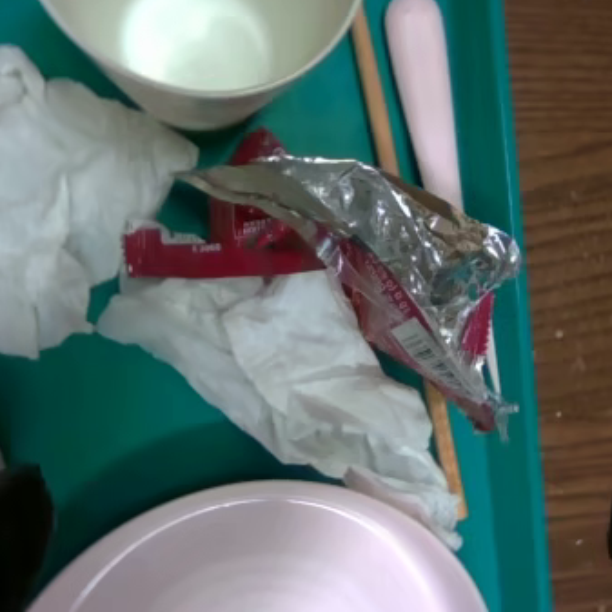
<question>Approach-axis distance from fingertips to the teal tray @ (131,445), please.</question>
<answer>Approximately 9.4 cm.</answer>
<question>how much do i slide the jaws over and up or down so they're lined up on the cup</question>
<answer>Left 4.5 cm, then up 6.2 cm.</answer>
<question>What lateral offset separates the teal tray from the gripper's fingertips?</question>
<answer>Left 7.1 cm.</answer>
<question>So how far away from us is the cup in this picture?</question>
<answer>Approximately 20.9 cm.</answer>
